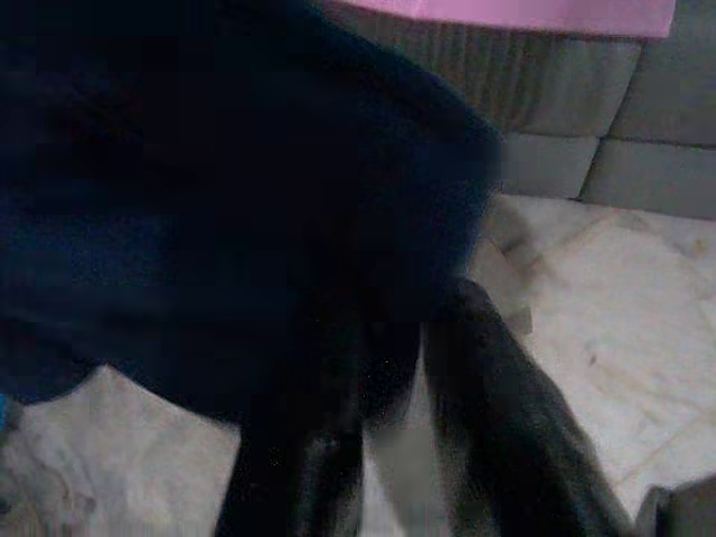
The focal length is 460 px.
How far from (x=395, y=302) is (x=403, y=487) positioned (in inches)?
25.81

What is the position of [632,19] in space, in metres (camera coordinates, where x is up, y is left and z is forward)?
(0.288, -0.318, 0.519)

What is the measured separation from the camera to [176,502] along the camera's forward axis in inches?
27.84

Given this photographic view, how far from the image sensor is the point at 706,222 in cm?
81.3

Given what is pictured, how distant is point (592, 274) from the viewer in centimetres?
80.2

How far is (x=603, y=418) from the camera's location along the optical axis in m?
0.665

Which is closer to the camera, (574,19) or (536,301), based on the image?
(574,19)

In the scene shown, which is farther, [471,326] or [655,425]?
[655,425]

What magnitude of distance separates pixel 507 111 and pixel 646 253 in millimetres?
391

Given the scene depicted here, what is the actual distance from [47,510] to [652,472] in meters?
0.958

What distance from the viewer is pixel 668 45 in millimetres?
545

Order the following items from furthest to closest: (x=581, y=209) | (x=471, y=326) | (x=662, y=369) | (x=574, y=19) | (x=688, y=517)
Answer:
(x=581, y=209)
(x=662, y=369)
(x=574, y=19)
(x=688, y=517)
(x=471, y=326)

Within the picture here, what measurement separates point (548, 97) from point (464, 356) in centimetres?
66.4

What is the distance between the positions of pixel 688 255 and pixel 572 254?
7.74 inches

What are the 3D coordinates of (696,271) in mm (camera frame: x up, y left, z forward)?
(-9, -587, 774)

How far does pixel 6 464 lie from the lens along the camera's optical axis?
0.829 metres

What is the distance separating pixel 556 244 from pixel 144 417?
0.822m

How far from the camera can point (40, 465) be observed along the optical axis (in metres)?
0.809

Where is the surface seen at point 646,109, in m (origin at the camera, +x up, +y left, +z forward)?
(0.217, -0.395, 0.614)

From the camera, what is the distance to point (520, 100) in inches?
25.36

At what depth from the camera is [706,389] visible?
26.12 inches

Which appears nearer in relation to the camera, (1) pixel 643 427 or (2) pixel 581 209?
(1) pixel 643 427

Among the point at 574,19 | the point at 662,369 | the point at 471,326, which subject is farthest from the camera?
the point at 662,369
